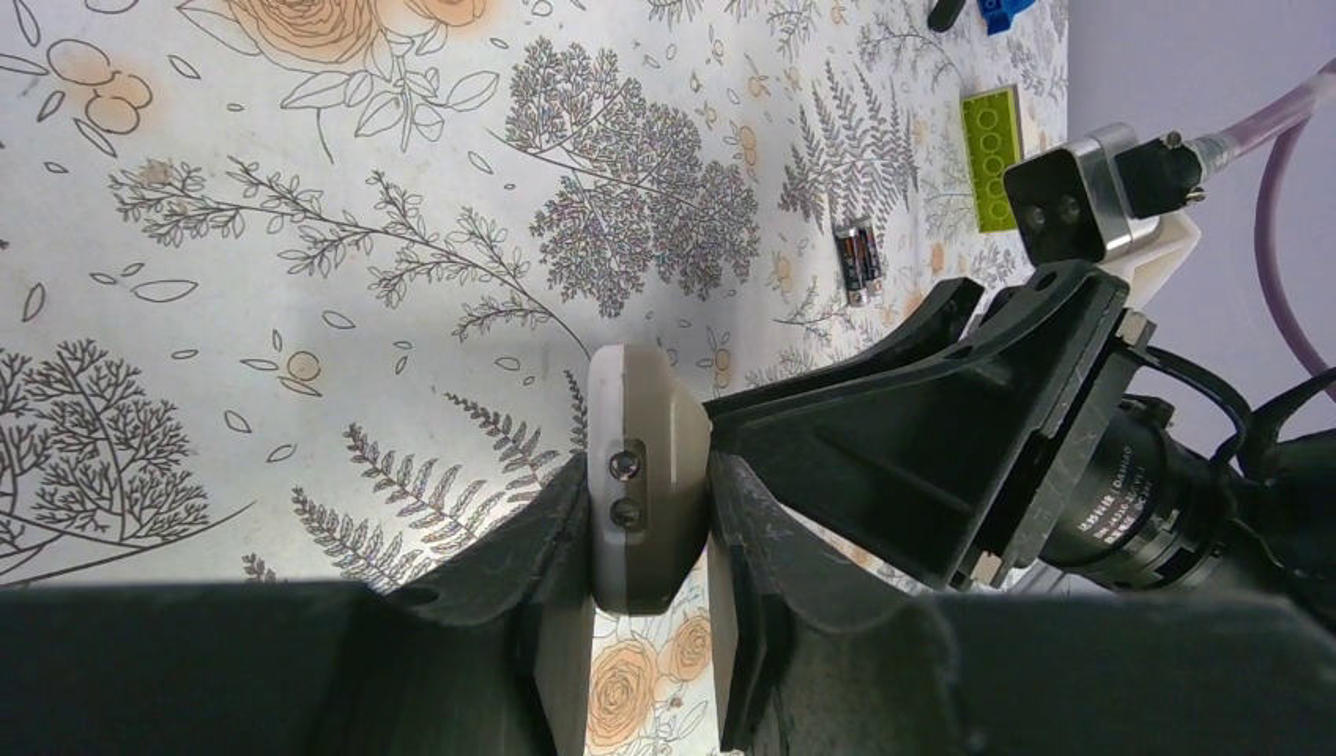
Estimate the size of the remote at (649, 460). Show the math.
True size ≈ 4.6 cm
Opposite edges: (649, 345), (649, 615)
Size in pixels = 615 - 345 = 270 px
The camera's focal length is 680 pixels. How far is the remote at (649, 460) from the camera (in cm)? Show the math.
Distance = focal length × true size / size in pixels = 680 × 4.6 / 270 = 11.6 cm
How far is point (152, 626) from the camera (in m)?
0.03
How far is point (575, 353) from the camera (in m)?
0.23
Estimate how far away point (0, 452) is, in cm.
12.6
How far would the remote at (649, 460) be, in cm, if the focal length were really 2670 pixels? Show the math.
Distance = focal length × true size / size in pixels = 2670 × 4.6 / 270 = 45.5 cm
